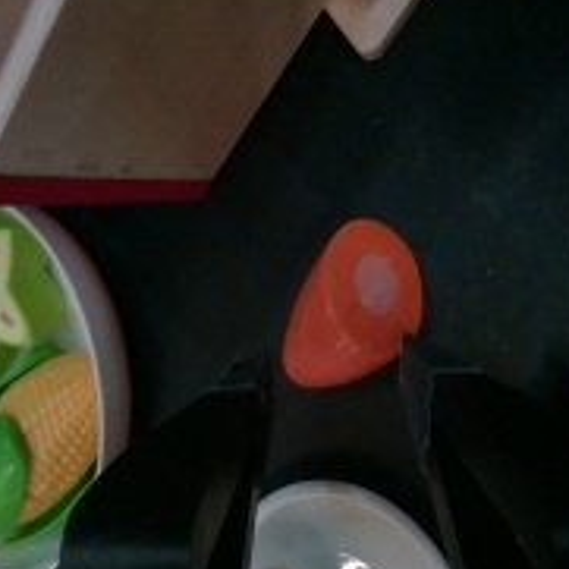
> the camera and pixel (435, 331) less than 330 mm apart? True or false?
true
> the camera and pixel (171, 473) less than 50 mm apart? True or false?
false
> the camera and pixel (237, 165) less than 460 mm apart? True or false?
true
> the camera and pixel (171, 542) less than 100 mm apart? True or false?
true
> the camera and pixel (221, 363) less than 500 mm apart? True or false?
true
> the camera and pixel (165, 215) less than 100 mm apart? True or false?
false
